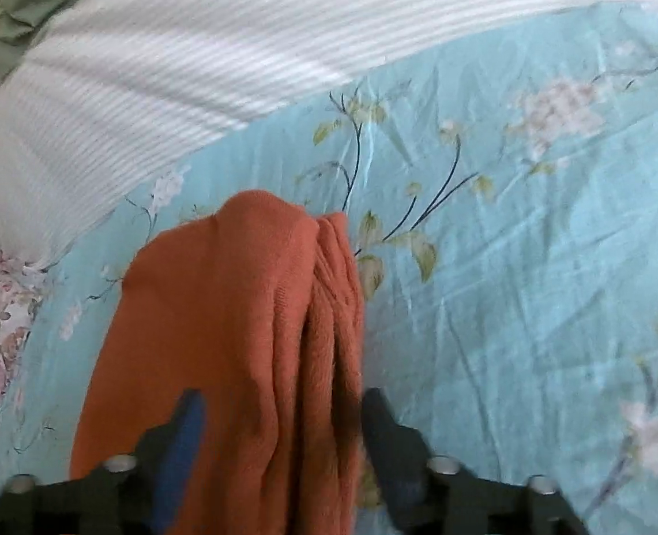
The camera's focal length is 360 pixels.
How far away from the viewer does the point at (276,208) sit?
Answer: 176 millimeters.
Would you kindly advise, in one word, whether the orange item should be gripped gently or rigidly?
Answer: Gently
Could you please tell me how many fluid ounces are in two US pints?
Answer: 32 fluid ounces
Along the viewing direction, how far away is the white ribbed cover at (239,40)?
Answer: 289 millimeters.
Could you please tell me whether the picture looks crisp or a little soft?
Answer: A little soft
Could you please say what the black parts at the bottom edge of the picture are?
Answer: The gripper's fingers
